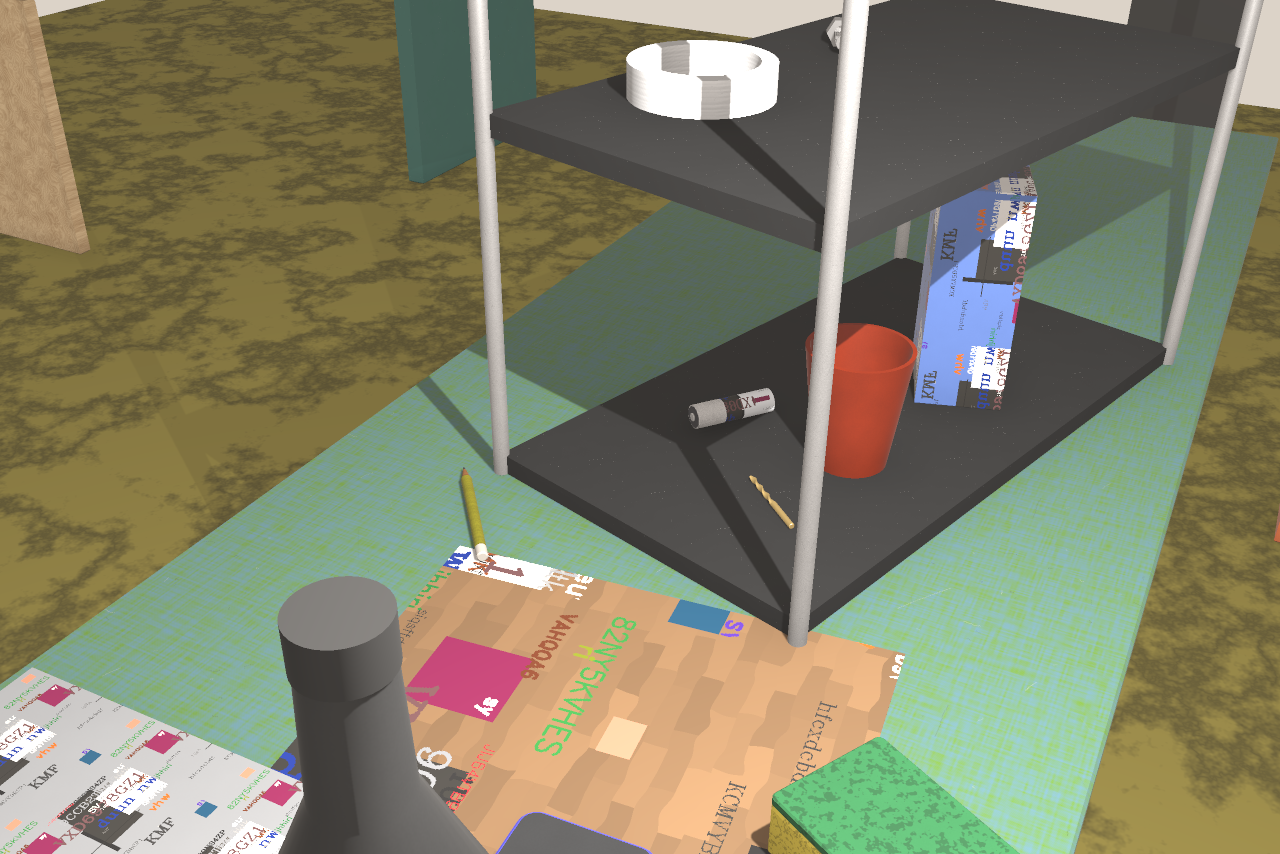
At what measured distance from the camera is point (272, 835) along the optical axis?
633mm

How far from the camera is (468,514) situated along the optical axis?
886 millimetres

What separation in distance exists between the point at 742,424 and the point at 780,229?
1.046 ft

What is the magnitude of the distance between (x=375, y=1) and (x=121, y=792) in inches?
218.91

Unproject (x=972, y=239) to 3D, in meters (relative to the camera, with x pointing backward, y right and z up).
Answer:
(-0.932, 0.239, 0.135)

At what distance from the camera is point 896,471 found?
3.022ft

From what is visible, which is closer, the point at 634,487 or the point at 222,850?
the point at 222,850

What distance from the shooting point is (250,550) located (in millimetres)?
858

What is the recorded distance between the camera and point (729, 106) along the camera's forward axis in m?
0.798

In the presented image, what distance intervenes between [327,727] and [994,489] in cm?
68.2

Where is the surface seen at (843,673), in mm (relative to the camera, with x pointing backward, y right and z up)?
(-759, 119, -145)

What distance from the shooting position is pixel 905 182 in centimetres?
70.7

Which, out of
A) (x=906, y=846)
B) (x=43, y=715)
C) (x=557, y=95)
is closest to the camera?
(x=906, y=846)

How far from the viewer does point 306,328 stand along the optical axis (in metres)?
2.950

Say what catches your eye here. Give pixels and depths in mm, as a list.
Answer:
- pen (474, 517): 879 mm

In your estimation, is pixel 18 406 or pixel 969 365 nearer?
pixel 969 365

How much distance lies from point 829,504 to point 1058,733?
228mm

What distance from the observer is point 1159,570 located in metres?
2.194
